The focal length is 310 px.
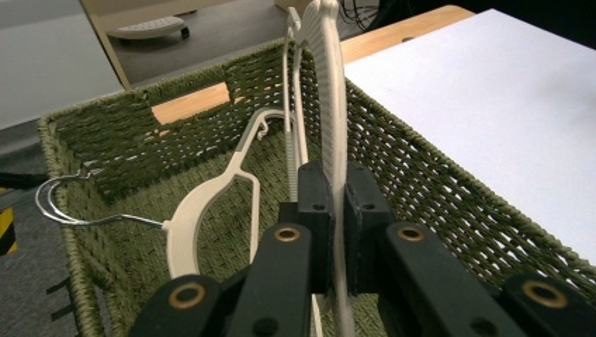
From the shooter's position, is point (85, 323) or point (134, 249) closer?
point (85, 323)

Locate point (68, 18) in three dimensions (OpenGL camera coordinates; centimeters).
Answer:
(-80.9, 52.7, -106.3)

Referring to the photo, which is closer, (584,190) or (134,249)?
(134,249)

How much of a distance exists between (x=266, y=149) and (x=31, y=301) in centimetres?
91.1

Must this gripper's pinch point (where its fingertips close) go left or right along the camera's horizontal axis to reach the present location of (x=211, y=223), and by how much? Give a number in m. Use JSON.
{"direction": "left", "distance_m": 0.102}

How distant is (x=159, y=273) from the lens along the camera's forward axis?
0.954ft

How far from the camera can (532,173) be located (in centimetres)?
38.5

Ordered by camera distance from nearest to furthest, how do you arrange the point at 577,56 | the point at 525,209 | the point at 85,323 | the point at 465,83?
the point at 85,323 < the point at 525,209 < the point at 465,83 < the point at 577,56

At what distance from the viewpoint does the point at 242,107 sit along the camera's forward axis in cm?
36.8

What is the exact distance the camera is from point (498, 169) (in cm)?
38.9

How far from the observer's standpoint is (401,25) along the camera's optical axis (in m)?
0.684

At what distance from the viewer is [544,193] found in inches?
14.37

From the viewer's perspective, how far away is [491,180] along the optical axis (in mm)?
376

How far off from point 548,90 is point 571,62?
12.9cm

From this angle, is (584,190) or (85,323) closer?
(85,323)

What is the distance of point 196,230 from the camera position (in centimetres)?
23.5

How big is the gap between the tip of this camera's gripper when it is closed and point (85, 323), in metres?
0.146

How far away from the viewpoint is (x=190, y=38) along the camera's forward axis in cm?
179.6

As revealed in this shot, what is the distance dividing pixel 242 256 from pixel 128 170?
0.518ft

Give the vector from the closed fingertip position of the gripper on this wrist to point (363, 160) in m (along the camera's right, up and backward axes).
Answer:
(0.060, 0.016, -0.214)

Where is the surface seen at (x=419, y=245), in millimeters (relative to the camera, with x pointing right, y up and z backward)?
(27, -17, -68)

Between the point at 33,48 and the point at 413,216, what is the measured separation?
4.434ft

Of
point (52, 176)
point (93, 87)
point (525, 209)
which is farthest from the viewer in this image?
point (93, 87)

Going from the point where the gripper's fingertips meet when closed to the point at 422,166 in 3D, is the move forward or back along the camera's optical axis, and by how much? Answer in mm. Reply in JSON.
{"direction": "forward", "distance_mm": 142}

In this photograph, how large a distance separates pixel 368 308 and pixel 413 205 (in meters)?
0.103

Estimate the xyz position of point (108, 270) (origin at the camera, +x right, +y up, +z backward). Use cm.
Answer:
(-14.5, -7.8, -23.2)

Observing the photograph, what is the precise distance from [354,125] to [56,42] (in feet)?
4.151
